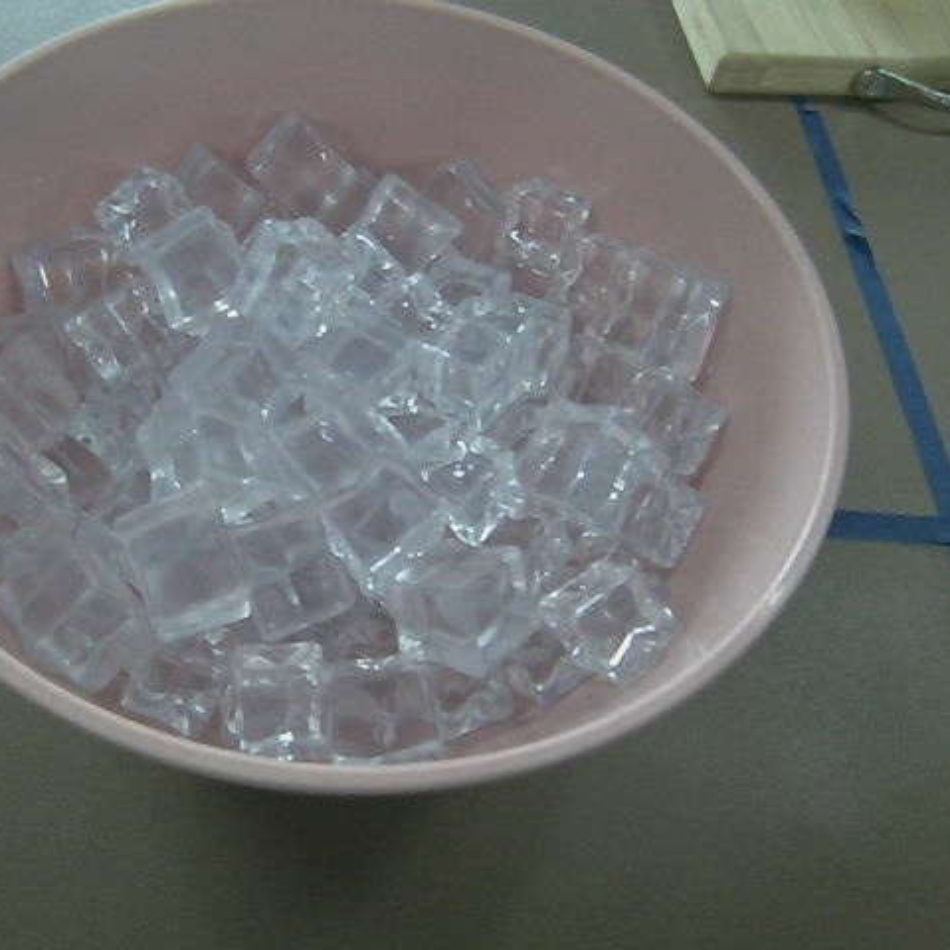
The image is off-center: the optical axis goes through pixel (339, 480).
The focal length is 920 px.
Operator: With axes x right, y up, z backward, give the vector in mm that goes from the camera to the ice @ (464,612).
Robot: (27, -28, -197)
